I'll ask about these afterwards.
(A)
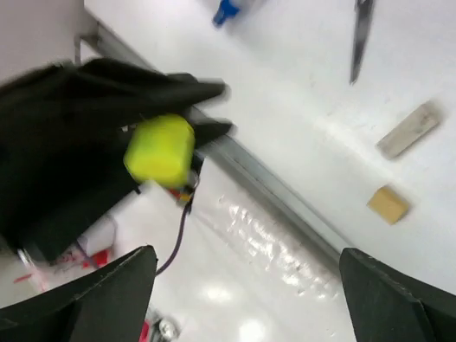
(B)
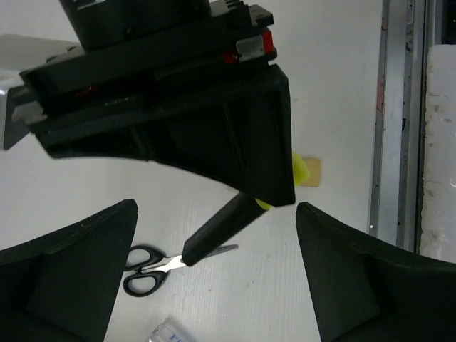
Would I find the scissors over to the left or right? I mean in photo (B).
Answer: left
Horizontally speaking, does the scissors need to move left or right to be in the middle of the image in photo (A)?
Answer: left
